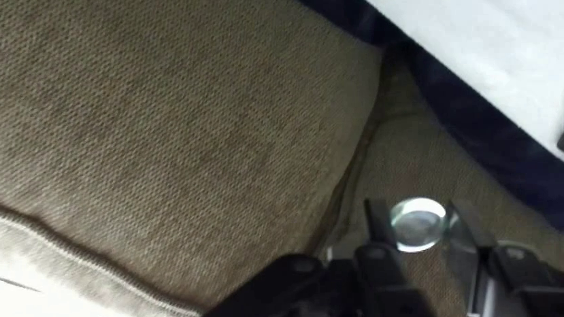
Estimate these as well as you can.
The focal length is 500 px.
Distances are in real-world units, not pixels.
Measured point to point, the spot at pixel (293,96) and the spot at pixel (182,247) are 146 mm apart.
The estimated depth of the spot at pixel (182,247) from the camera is 372 mm.
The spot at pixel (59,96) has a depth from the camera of 335 mm.
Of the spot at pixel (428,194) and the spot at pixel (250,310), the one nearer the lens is the spot at pixel (250,310).
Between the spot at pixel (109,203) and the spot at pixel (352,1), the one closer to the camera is the spot at pixel (109,203).
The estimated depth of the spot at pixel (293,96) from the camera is 405 mm.
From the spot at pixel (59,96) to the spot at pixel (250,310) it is 278 mm.
